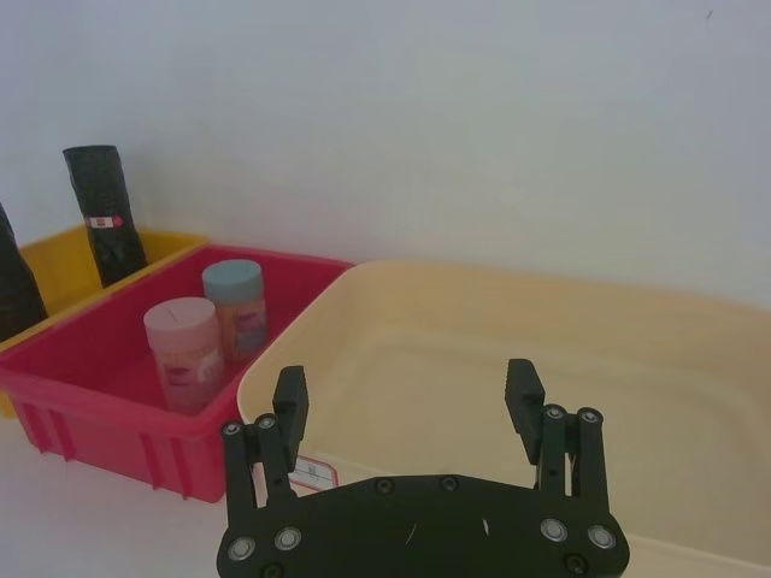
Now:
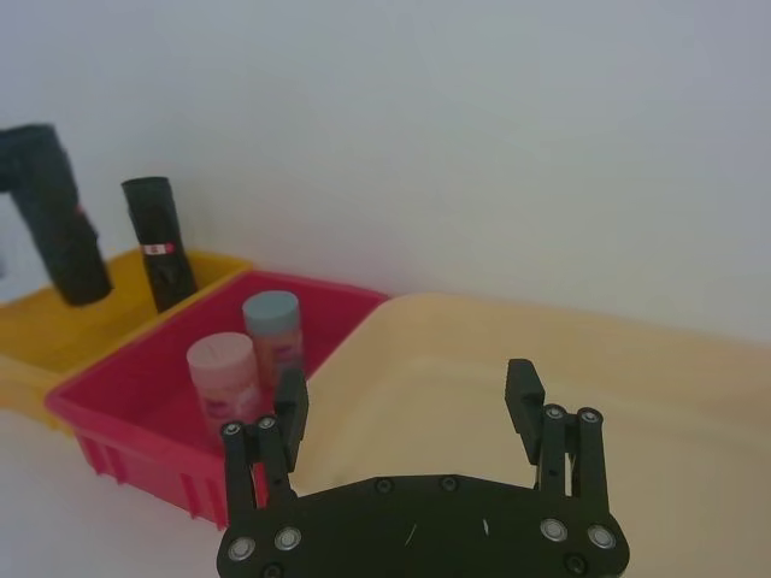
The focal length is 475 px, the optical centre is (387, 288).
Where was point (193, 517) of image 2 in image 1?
[155, 488]
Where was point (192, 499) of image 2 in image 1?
[153, 466]
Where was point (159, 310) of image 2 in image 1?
[105, 284]
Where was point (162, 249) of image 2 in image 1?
[109, 222]
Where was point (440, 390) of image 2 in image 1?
[408, 356]
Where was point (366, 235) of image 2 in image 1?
[329, 204]
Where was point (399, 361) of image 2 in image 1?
[365, 330]
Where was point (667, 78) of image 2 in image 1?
[623, 35]
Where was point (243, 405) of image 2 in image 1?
[206, 371]
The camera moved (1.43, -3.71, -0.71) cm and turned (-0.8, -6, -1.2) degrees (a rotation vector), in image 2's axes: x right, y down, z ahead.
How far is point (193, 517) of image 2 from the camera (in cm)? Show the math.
In image 1: (155, 488)
Lens distortion: small
With the camera's turn undone = (155, 488) rotated by (0.8, 6, 1.2) degrees = (211, 468)
Parallax in y = 468 - 517 = -49 px
Pixels from centre = 468 - 288 = 180 px
Depth = (focal length × move down - pixels from centre × move ahead) / parallax = (475 × (-3.71) - 180 × (-0.71)) / (-49) = (-1762.25 - (-127.8)) / (-49) = -1634.45 / (-49) = 33.4 cm
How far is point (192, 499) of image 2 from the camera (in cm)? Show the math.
In image 1: (153, 466)
Lens distortion: small
With the camera's turn undone = (153, 466) rotated by (0.8, 6, 1.2) degrees = (210, 447)
Parallax in y = 447 - 499 = -52 px
Pixels from centre = 447 - 288 = 159 px
Depth = (focal length × move down - pixels from centre × move ahead) / parallax = (475 × (-3.71) - 159 × (-0.71)) / (-52) = (-1762.25 - (-112.89)) / (-52) = -1649.36 / (-52) = 31.7 cm
